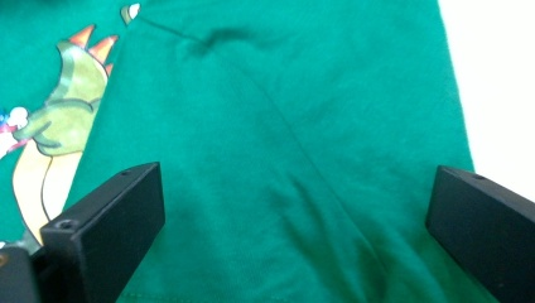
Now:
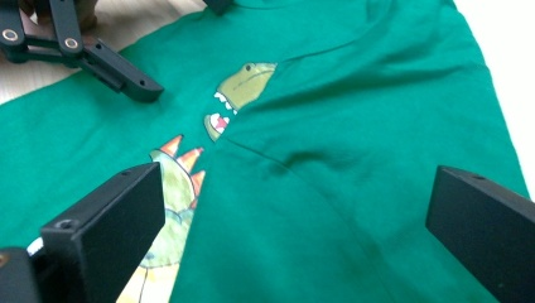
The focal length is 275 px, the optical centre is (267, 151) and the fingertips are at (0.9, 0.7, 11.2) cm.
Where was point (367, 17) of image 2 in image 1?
out of view
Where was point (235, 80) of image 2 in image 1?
out of view
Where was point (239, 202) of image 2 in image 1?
[154, 84]
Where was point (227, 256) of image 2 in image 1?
[139, 135]
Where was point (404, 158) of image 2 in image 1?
[335, 37]
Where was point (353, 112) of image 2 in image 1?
out of view
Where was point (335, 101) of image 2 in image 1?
out of view
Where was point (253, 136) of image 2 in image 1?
[170, 15]
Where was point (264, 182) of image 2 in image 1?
[182, 63]
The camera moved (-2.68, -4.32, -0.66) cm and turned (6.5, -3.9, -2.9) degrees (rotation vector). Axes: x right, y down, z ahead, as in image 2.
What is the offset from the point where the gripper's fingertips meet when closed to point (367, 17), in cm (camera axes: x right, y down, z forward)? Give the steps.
In image 1: out of view, so can't triangulate
Depth by eye: about 19.7 cm
Right of the camera: about 7.3 cm
Down from the camera: about -9.7 cm
From the fingertips = (right, down, depth) - fingertips = (7.3, -9.7, 19.7) - (0.9, 0.7, 11.2) = (6.4, -10.4, 8.5) cm
Would closing now pinch that exact spot? no
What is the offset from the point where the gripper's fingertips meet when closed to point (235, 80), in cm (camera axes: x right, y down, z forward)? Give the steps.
In image 1: out of view, so can't triangulate
Depth by eye: about 17.8 cm
Right of the camera = (x - centre x) * depth / focal length = (235 - 267) * 17.8 / 275 = -2.1 cm
Down from the camera = (y - centre y) * depth / focal length = (80 - 151) * 17.8 / 275 = -4.6 cm
From the fingertips = (right, down, depth) - fingertips = (-2.1, -4.6, 17.8) - (0.9, 0.7, 11.2) = (-3.0, -5.3, 6.6) cm
Would closing now pinch that exact spot? no
